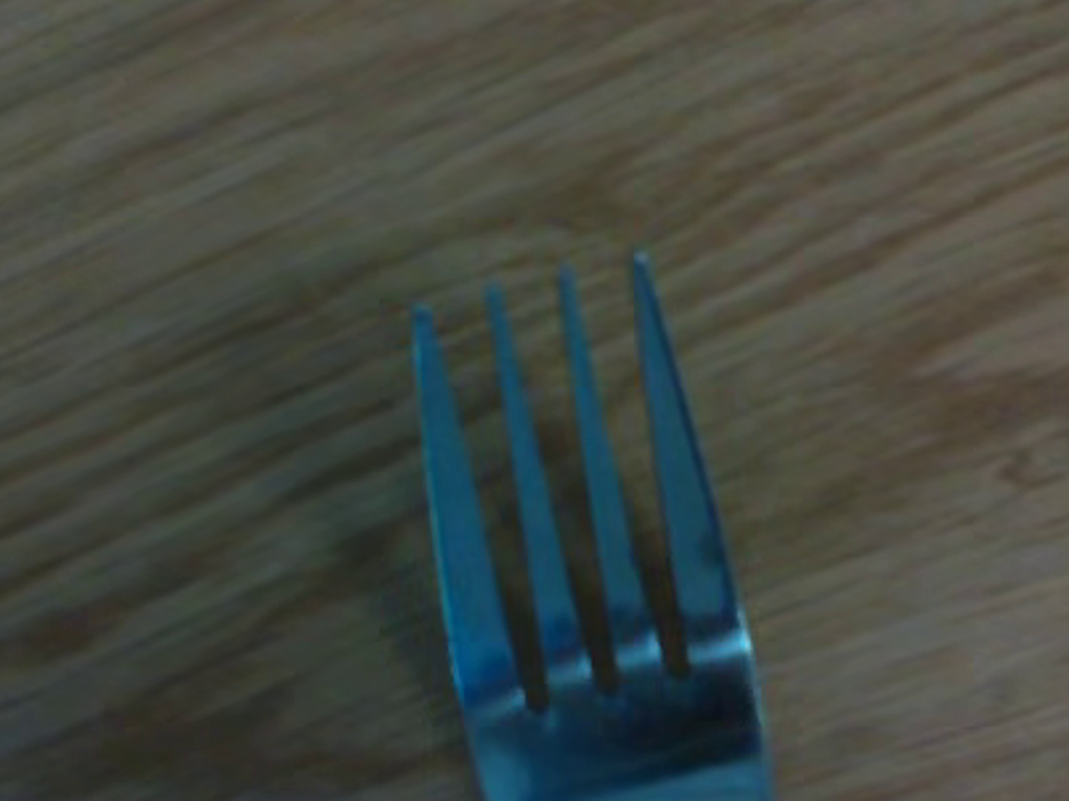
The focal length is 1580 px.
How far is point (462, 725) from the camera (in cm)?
14.7
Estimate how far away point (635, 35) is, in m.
0.16
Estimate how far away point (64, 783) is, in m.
0.15
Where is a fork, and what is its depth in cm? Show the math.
Pixel: (627, 778)
Edge pixels: (472, 756), (756, 687)
Apparent span = sqrt((756 - 472)^2 + (756 - 687)^2) = 292 px
True span ≈ 2.6 cm
Depth = focal length * true span / apparent span = 1580 * 2.6 / 292 = 14.1 cm
